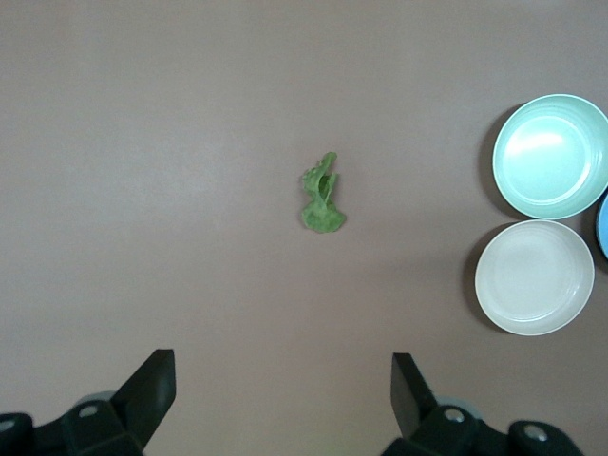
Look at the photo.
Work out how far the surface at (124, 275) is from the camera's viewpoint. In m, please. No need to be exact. 0.64 metres
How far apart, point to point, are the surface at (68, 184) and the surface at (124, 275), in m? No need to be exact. 0.18 metres
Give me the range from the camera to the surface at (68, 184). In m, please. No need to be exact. 0.62 metres
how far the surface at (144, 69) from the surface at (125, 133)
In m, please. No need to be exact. 0.11 metres
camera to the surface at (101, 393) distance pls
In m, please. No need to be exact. 0.65 metres
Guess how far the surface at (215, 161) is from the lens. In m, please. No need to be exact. 0.61 metres
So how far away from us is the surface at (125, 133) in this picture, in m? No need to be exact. 0.61 metres
